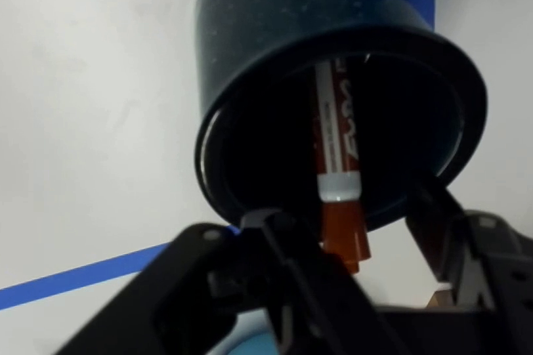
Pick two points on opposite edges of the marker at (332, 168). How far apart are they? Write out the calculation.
Physical size ≈ 1.6 cm
Opposite edges: (317, 170), (358, 165)
Size in the image = √((358 − 317)² + (170 − 165)²) = 41 px
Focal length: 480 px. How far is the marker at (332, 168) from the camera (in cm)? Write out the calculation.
Depth = focal length × physical size / size in the image = 480 × 1.6 / 41 = 18.7 cm
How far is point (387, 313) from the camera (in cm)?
9.6
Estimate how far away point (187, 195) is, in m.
0.311
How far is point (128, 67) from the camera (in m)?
0.240
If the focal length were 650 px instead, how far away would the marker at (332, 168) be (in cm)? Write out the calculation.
Depth = focal length × physical size / size in the image = 650 × 1.6 / 41 = 25.4 cm
